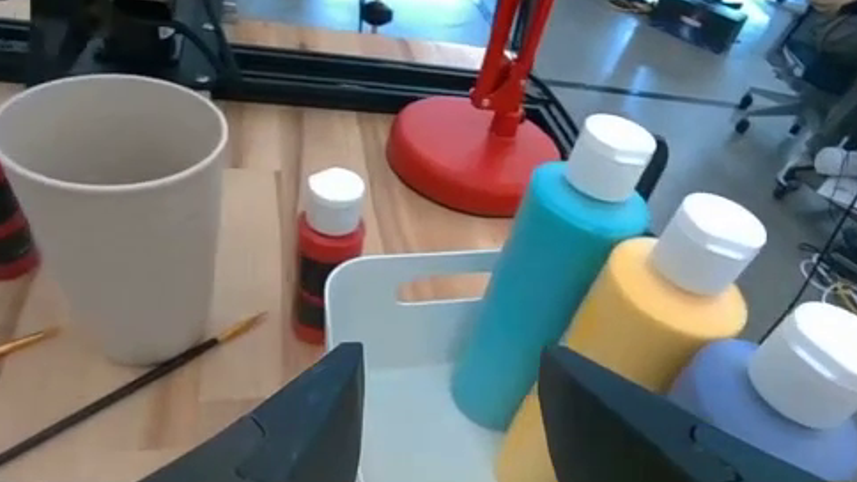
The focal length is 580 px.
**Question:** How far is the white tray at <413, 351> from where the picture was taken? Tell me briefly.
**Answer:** Somewhere near 31.3 centimeters.

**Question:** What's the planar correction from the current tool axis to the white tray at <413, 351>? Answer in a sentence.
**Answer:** It's 0.8 centimeters left and 8.5 centimeters down in the gripper's frame.

